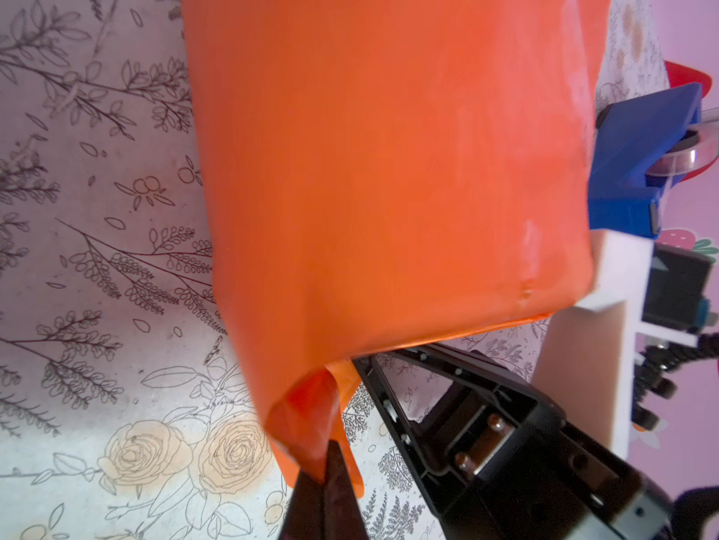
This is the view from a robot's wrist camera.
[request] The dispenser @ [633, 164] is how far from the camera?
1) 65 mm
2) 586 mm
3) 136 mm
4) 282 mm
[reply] 4)
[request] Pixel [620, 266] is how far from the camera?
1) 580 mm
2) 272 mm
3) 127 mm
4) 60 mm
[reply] 3)
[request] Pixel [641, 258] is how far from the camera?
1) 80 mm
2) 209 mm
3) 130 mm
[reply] 3)
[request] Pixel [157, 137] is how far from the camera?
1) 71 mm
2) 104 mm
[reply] 2)
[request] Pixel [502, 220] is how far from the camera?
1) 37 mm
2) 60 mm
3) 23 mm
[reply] 2)
